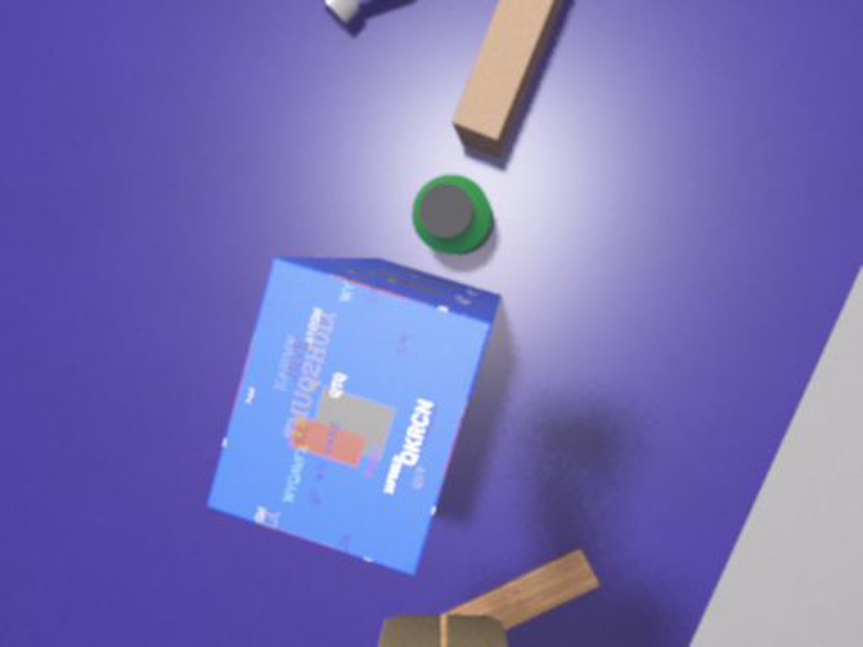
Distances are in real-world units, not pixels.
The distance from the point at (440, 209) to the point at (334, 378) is 15.1 centimeters.
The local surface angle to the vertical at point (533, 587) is 90 deg.
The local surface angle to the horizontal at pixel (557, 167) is 0 deg.
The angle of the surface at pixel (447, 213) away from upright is 90 deg.
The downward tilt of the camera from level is 82 deg.
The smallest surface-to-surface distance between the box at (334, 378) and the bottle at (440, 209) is 1.7 centimeters.
